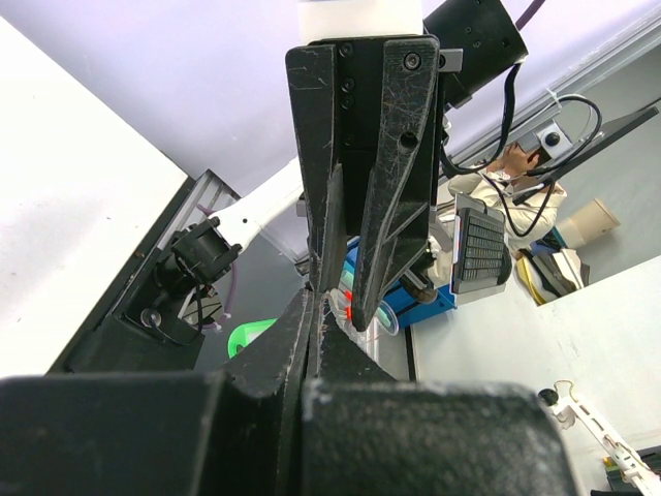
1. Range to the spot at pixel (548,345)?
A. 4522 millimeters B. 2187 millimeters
B.
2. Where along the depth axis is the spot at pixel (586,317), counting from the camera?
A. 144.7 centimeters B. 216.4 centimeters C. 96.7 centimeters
B.
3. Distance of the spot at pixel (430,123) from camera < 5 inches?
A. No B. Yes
A.
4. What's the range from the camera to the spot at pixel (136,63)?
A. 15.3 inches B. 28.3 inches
B.
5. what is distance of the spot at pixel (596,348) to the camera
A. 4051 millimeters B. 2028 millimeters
B.
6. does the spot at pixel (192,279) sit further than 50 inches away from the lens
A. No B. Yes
A.
